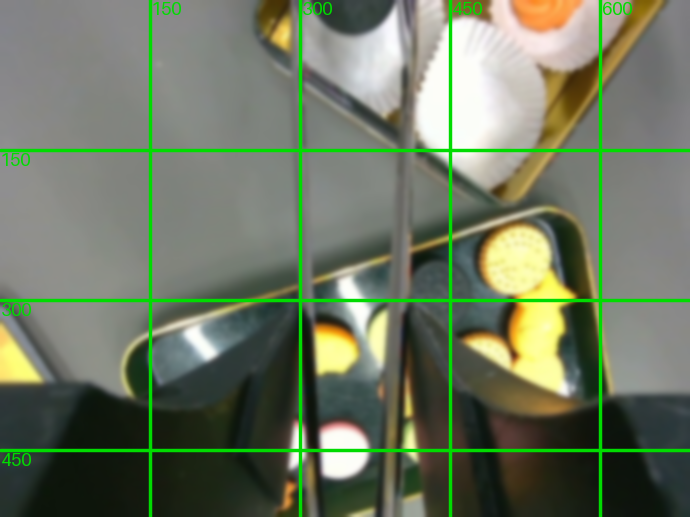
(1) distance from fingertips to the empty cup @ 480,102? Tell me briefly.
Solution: Looks like 6.8in.
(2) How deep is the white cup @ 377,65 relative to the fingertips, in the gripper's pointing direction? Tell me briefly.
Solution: Roughly 6.7in.
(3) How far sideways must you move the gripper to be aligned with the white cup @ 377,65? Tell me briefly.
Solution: 0.5in to the right, roughly.
